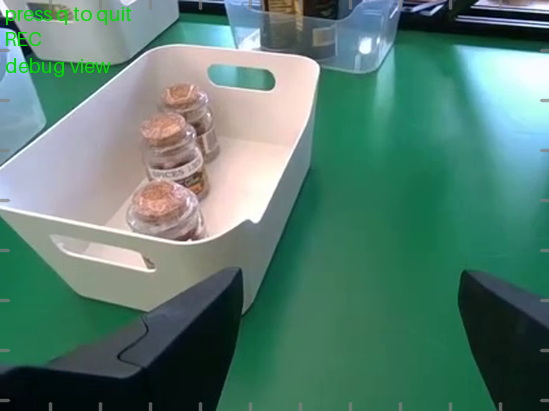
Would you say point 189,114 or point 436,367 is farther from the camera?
Point 189,114
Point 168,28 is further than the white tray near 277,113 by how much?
23.9 centimeters
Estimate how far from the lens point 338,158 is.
35.0 centimeters
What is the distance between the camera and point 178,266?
19.3 centimeters
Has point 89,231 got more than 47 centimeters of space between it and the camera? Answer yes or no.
No
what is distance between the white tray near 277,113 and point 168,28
32.4 centimeters
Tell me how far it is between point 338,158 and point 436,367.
19.0 centimeters
